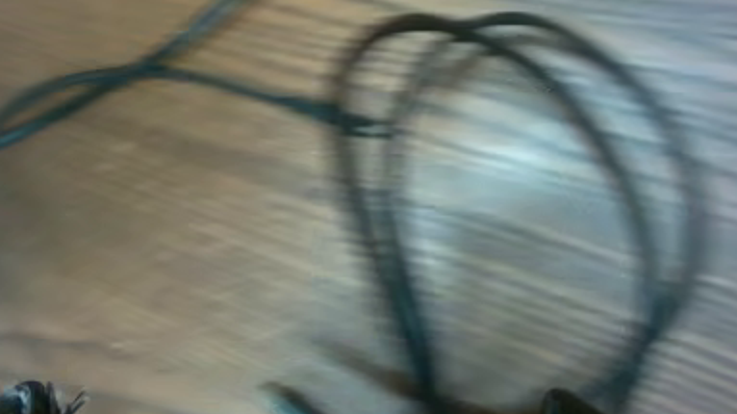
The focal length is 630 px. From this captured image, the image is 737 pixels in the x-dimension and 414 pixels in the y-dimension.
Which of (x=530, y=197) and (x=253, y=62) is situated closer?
(x=530, y=197)

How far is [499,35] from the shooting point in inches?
8.47

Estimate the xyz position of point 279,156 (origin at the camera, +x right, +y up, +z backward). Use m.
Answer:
(-0.034, 0.019, -0.232)

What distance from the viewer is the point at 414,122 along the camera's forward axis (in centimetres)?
22.1

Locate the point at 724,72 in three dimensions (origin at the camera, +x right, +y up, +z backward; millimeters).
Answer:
(108, 41, -200)

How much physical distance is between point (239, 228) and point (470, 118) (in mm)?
94

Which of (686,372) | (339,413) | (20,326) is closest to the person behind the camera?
(686,372)

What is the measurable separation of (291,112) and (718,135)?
13.9 cm

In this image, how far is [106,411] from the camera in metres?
0.25

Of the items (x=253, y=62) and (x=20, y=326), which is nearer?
(x=253, y=62)

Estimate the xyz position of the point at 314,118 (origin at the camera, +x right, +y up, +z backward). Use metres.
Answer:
(-0.020, 0.033, -0.230)

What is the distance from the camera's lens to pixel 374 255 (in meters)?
0.22

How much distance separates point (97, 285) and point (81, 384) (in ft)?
0.14

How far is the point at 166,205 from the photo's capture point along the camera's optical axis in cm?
24.3

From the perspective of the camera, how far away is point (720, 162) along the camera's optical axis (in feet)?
0.65

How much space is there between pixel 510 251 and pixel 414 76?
0.07m

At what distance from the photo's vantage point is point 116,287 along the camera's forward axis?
0.812 ft

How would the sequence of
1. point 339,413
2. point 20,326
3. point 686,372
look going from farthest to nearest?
point 20,326 > point 339,413 > point 686,372

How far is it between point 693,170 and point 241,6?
0.548 feet

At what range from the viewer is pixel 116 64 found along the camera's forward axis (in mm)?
251

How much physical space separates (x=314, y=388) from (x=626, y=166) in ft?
0.42

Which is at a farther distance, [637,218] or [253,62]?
[253,62]

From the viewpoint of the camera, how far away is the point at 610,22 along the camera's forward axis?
207 mm
